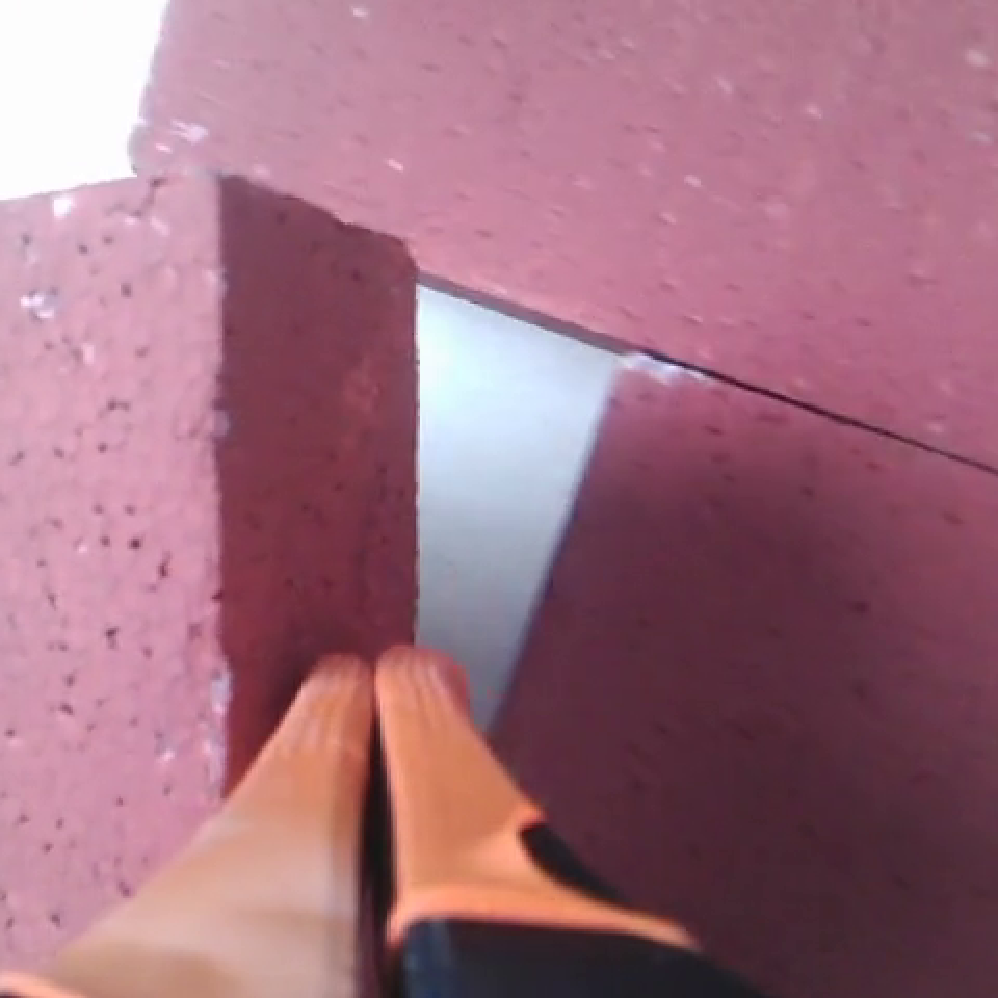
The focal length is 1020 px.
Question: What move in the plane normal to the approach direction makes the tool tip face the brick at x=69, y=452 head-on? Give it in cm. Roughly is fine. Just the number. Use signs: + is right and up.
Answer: (-3, 3)

